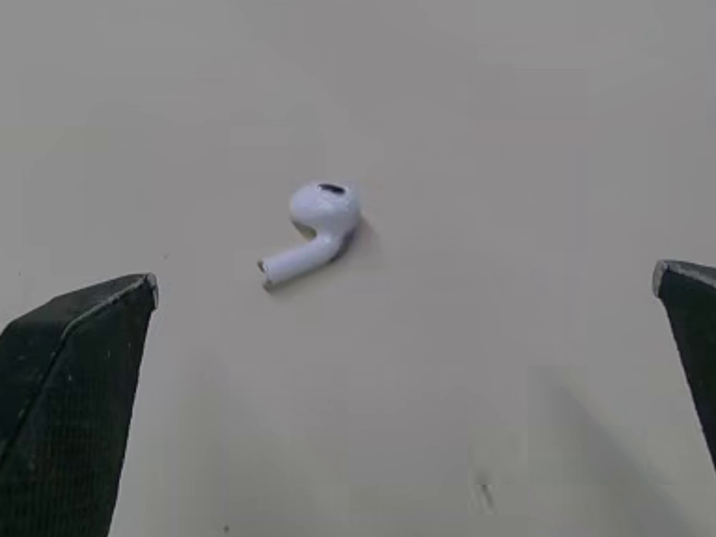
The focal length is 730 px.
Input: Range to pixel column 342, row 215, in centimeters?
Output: Approx. 16.1 cm.
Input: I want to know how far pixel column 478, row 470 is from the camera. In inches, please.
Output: Approx. 5.7 in.
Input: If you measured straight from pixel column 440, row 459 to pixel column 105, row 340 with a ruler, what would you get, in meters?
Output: Approx. 0.081 m.
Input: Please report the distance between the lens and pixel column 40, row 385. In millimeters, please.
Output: Approx. 67 mm.
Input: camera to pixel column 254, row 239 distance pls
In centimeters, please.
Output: Approx. 16.7 cm.
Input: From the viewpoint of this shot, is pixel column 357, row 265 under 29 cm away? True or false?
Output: True.
